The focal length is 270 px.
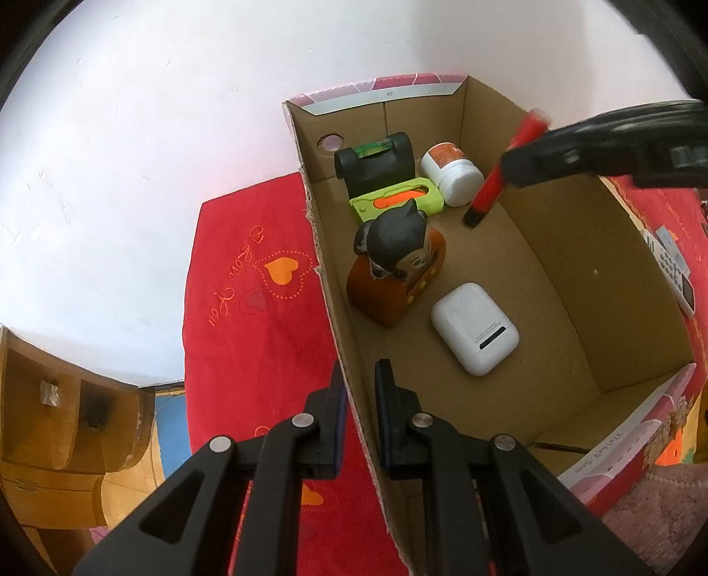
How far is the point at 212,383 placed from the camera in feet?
0.749

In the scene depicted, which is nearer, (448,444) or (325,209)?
(448,444)

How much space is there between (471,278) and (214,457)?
0.621ft

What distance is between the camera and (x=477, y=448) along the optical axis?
0.068m

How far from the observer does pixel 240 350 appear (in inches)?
9.42

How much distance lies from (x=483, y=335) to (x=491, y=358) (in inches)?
0.58

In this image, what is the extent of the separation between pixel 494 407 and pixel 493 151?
0.209 m

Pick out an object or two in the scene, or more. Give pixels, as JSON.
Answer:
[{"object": "open cardboard box", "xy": [557, 275]}, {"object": "remote control", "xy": [672, 270]}, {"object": "white jar", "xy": [451, 173]}, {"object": "orange cartoon figurine", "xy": [393, 270]}, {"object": "lime-green case", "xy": [398, 199]}, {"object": "white charger case", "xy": [476, 328]}]

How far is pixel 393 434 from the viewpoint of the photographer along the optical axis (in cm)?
7.5

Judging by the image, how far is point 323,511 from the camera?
17.1 cm

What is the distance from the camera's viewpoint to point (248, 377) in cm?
22.8

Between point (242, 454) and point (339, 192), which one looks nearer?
point (242, 454)

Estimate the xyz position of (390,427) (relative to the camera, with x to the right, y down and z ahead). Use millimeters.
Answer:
(11, 39, 78)

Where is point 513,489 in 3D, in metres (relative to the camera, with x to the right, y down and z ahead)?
(0.039, 0.046, 0.047)

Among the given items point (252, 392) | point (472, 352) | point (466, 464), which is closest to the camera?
point (466, 464)

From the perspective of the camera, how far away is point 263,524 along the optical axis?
41 mm

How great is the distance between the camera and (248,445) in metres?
0.072

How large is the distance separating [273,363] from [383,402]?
165 mm
